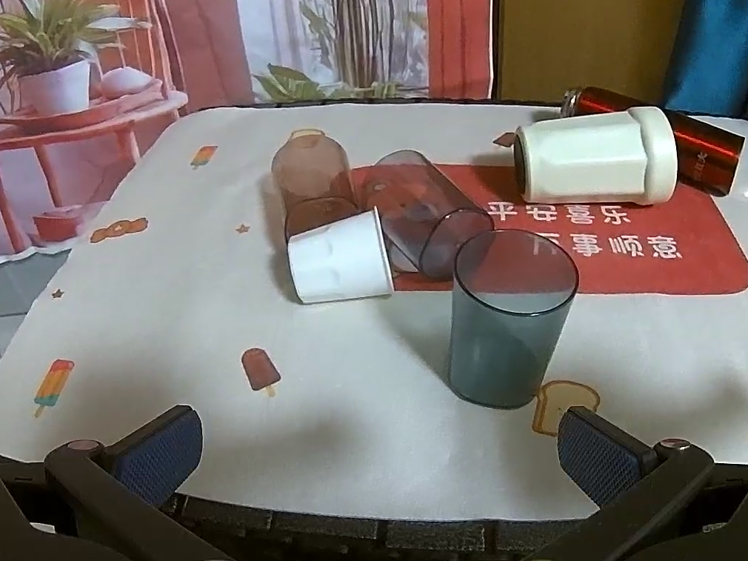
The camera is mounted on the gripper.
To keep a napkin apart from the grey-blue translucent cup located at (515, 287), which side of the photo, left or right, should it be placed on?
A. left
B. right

A

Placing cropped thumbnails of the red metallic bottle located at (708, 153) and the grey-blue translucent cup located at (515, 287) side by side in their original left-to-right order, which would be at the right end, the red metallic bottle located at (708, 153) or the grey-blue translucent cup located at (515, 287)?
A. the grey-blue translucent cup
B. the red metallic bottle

B

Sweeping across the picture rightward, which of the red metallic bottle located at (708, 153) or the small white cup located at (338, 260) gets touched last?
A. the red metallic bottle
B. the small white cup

A

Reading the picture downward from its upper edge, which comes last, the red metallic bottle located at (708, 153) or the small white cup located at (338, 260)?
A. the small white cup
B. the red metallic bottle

A

